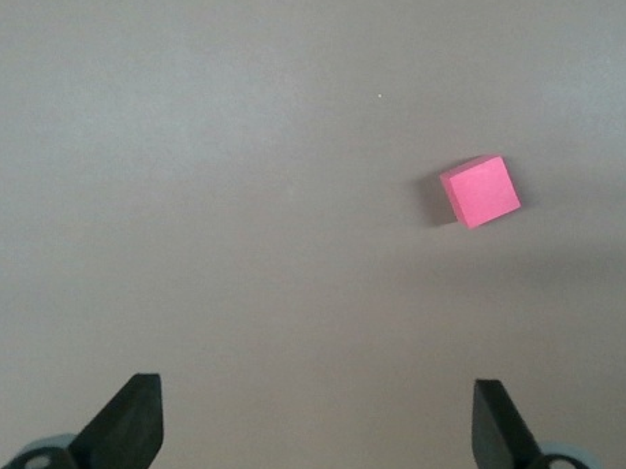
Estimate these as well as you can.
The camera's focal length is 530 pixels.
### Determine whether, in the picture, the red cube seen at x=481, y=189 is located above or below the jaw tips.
The red cube seen at x=481, y=189 appears above the jaw tips in the picture.

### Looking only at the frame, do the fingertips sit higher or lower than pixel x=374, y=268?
In the frame, the fingertips appear lower than pixel x=374, y=268.

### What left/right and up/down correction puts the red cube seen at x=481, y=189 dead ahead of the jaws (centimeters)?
Move 14.6 centimetres right and 4.7 centimetres up.

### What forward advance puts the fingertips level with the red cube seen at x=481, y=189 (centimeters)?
Looks like 39.7 centimetres.

